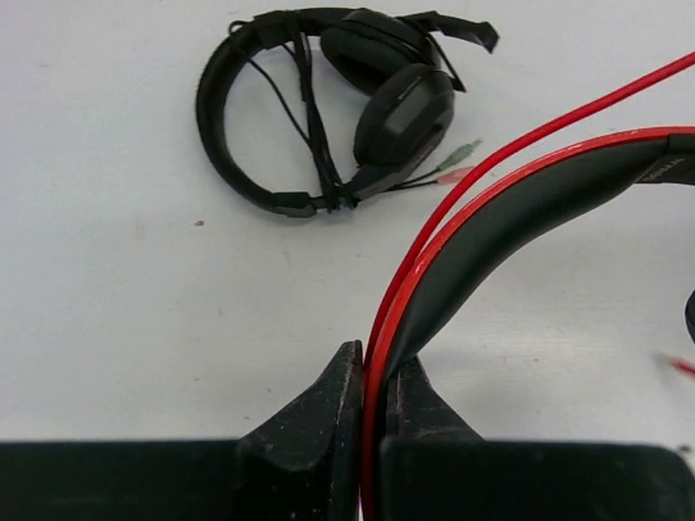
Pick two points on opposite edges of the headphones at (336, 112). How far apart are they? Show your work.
Actual size: about 19.2 cm
Opposite edges: (196, 112), (453, 112)
Apparent size = 453 - 196 = 257 px
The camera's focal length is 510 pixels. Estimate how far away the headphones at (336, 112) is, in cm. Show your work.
Depth = focal length * actual size / apparent size = 510 * 19.2 / 257 = 38.1 cm
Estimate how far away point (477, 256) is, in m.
0.127
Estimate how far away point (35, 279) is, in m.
0.381
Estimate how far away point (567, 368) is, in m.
0.381
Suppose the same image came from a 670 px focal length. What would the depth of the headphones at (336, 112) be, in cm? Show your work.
Depth = focal length * actual size / apparent size = 670 * 19.2 / 257 = 50.1 cm
